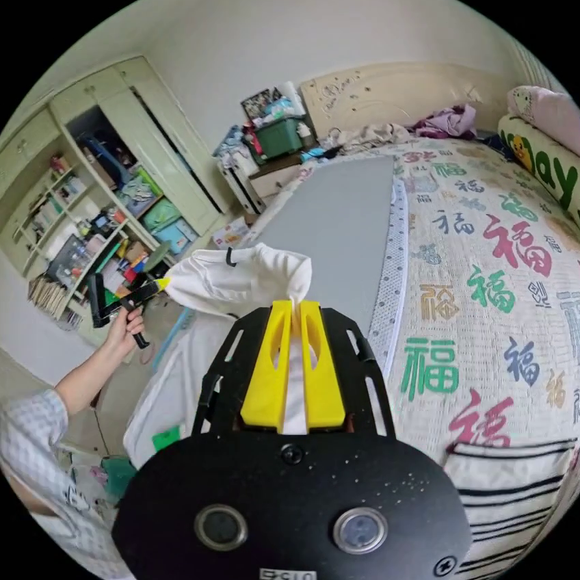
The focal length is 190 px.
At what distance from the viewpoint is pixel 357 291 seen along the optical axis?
371 mm

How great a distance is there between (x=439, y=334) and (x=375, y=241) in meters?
0.27

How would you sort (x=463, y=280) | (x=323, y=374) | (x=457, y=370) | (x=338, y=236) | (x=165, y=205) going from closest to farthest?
(x=323, y=374)
(x=457, y=370)
(x=463, y=280)
(x=338, y=236)
(x=165, y=205)

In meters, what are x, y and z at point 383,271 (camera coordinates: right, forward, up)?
(0.194, 0.374, 0.040)

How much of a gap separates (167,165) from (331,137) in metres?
1.70

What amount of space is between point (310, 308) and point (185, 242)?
7.956 ft

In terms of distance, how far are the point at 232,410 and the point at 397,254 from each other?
1.438 feet

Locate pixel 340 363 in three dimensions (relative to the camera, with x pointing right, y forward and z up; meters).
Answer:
(0.021, 0.075, -0.030)

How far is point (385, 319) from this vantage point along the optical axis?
1.022ft

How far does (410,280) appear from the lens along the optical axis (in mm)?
341

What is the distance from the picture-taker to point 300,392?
278mm

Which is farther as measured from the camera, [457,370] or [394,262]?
[394,262]

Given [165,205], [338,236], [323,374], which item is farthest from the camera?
[165,205]

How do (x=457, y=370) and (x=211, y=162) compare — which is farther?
(x=211, y=162)

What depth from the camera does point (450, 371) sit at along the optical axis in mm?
211

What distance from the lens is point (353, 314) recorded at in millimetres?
341

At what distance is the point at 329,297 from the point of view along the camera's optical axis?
1.274 ft

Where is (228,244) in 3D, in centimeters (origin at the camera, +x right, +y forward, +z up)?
(-61.5, 184.7, 45.7)

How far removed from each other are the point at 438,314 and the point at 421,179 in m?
0.60

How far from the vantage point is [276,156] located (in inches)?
59.53

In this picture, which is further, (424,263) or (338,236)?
(338,236)

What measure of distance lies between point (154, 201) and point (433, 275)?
2321mm

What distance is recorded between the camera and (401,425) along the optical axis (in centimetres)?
20.1
